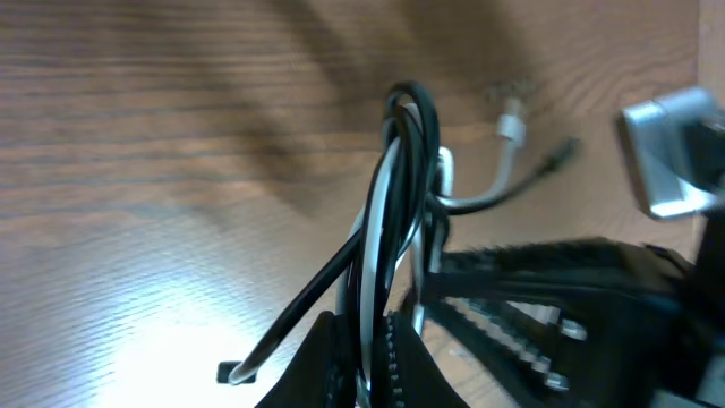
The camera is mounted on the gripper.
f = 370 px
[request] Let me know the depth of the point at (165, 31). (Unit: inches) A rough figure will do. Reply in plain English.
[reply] The point at (165, 31) lies at roughly 8 inches from the camera.
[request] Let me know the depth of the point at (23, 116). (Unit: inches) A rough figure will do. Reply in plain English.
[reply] The point at (23, 116) lies at roughly 7 inches from the camera.
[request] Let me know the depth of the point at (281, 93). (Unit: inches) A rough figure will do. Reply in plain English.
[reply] The point at (281, 93) lies at roughly 10 inches from the camera.
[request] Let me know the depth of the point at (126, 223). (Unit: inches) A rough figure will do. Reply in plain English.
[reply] The point at (126, 223) lies at roughly 8 inches from the camera.
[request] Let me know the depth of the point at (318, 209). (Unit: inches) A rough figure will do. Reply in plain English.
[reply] The point at (318, 209) lies at roughly 11 inches from the camera.
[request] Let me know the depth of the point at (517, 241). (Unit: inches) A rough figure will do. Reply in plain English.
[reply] The point at (517, 241) lies at roughly 16 inches from the camera.
